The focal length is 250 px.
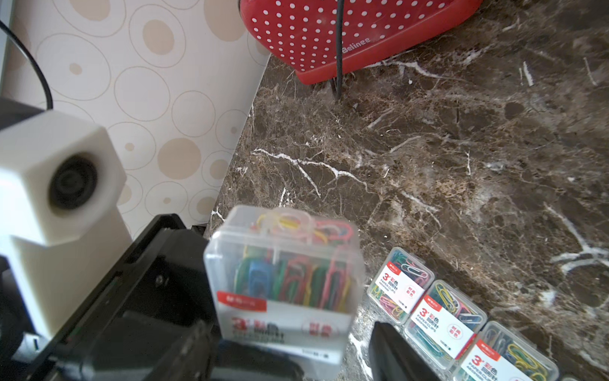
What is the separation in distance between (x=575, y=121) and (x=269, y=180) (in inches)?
16.58

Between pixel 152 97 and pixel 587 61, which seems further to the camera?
pixel 152 97

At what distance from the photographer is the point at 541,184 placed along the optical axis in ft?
0.822

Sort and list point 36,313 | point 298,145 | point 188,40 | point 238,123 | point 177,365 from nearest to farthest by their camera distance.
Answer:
point 177,365 → point 36,313 → point 298,145 → point 188,40 → point 238,123

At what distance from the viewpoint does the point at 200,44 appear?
0.542m

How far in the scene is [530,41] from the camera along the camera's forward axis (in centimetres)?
27.3

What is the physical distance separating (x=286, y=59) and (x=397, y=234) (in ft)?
0.979

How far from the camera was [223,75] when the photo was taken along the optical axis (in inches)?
23.64

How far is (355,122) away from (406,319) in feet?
0.856

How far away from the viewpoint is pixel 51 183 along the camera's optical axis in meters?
0.076

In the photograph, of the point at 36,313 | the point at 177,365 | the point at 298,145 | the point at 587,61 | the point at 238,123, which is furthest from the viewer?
the point at 238,123

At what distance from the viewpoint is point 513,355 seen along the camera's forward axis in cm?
22.9

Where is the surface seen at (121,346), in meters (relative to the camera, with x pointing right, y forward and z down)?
(-0.071, 0.092, 0.056)

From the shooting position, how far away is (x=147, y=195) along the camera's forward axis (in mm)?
604

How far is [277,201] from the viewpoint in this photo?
0.492 metres

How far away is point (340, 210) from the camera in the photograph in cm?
39.3

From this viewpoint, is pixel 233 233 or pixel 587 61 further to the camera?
pixel 587 61

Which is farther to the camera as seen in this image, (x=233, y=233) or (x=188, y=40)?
(x=188, y=40)

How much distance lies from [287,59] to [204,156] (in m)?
0.366

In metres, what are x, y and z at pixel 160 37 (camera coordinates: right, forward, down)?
(-0.293, 0.493, -0.286)

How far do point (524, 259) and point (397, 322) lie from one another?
0.451 feet

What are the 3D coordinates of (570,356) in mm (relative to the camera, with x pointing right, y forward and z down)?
(223, 223, 130)

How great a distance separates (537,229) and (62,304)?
0.353m
